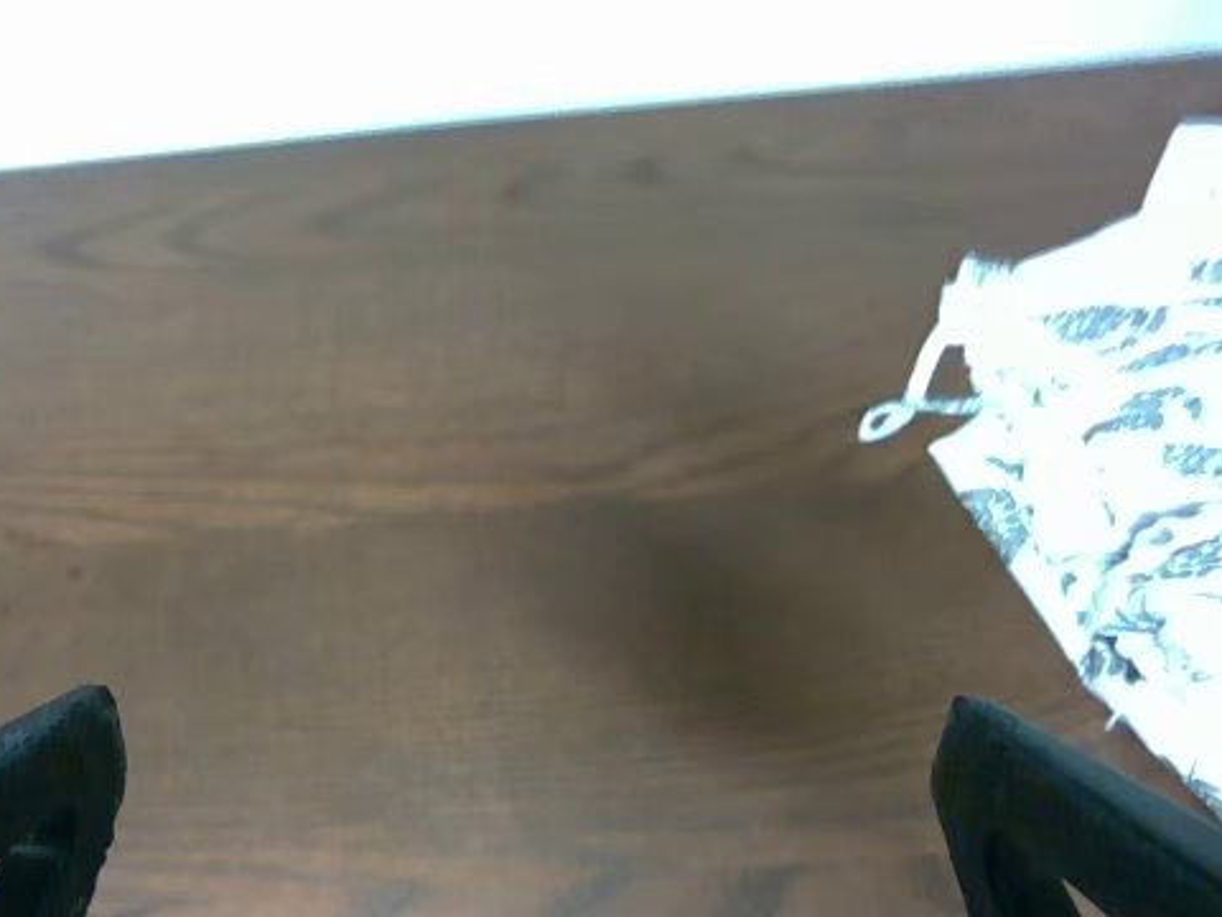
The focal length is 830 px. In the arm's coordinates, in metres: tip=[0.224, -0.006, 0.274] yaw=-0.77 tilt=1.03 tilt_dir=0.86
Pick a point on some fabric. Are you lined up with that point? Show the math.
Fabric: pixel (1141, 462)
Where the gripper would land if it went straight down: below the picture
Gap right in the picture: about 0.267 m
Gap up in the picture: about 0.197 m
Picture right, in the arm's axes = (cos(yaw), sin(yaw)) = (cos(-0.77), sin(-0.77)) = (0.718, -0.696)
Picture up, in the arm's axes = (-sin(yaw), cos(yaw)) = (0.696, 0.718)
Move = gap right * picture right + gap up * picture up = 0.267 * (0.718, -0.696) + 0.197 * (0.696, 0.718) = (0.329, -0.044) m
Target = tip + move = (0.224, -0.006) + (0.329, -0.044) = (0.553, -0.050) m
Length of the move = sqrt(0.329^2 + (-0.044)^2) = 0.332 m
Lined up (within 0.02 m)? 0.332 >= 0.02, so no
